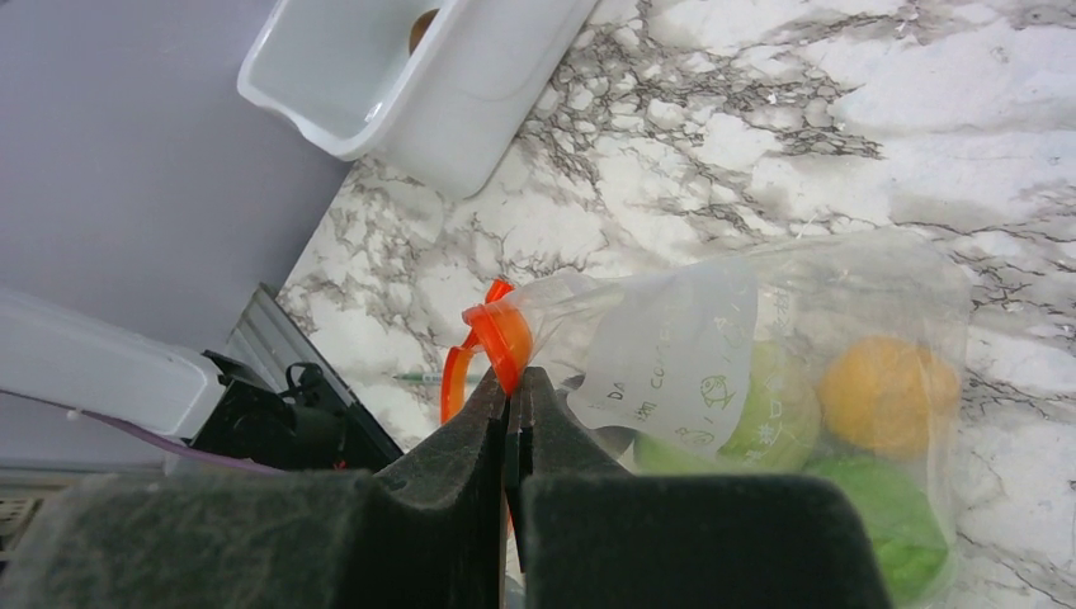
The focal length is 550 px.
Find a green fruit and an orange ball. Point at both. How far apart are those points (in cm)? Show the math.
Green fruit: pixel (891, 504), depth ≈ 26.2 cm
Orange ball: pixel (891, 386), depth ≈ 27.9 cm
Offset in the image plane ≈ 5.6 cm
Depth offset = 27.9 - 26.2 = 1.7 cm
Straight-line distance = sqrt(offset in the image plane^2 + depth offset^2) = sqrt(5.6^2 + 1.7^2) = 5.9 cm
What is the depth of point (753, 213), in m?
0.378
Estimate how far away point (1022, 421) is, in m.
0.269
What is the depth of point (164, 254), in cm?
63.4
